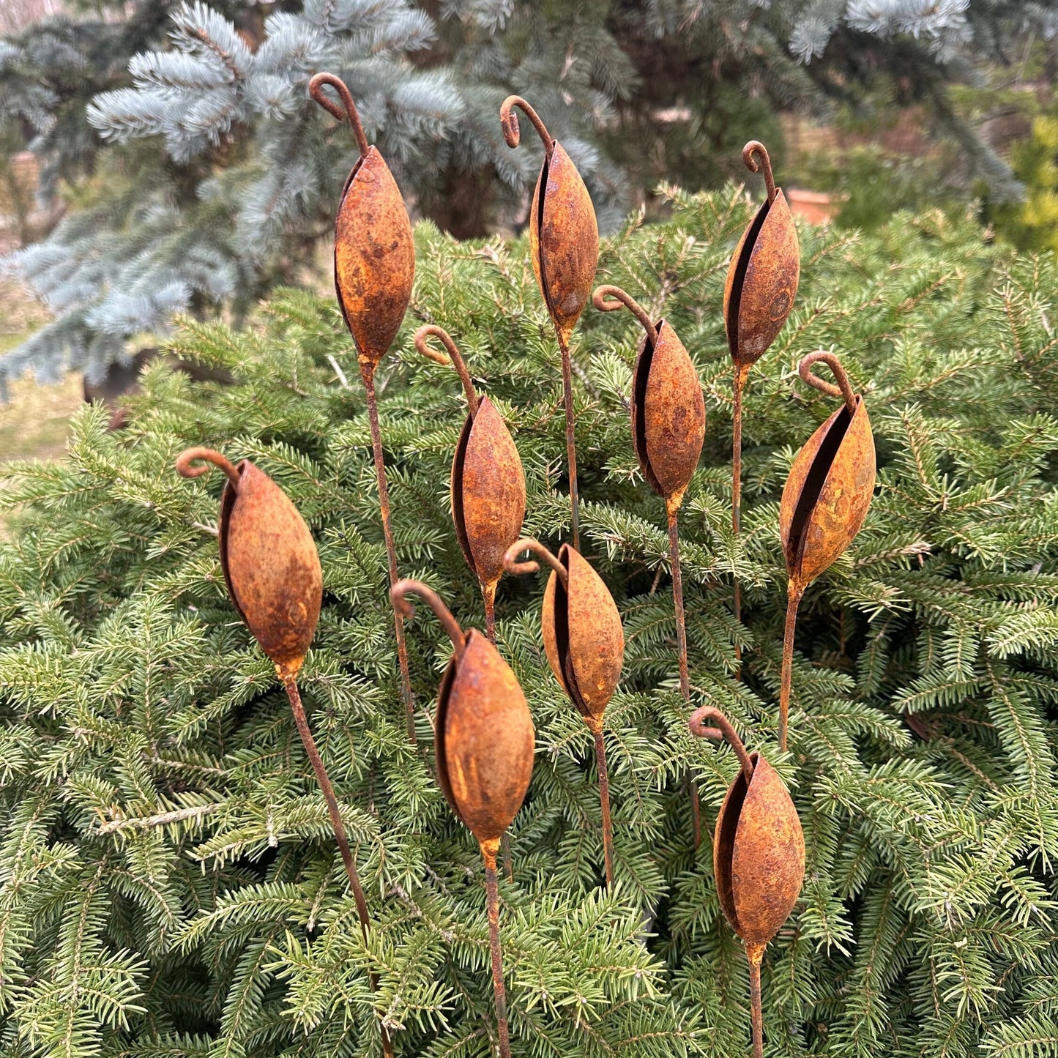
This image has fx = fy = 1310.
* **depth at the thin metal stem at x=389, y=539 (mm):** 641
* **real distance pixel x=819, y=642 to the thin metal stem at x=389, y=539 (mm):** 301
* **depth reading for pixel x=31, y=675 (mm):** 686
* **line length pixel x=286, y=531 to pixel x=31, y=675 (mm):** 248
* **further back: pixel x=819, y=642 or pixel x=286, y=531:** pixel x=819, y=642
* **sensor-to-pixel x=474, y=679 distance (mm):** 473
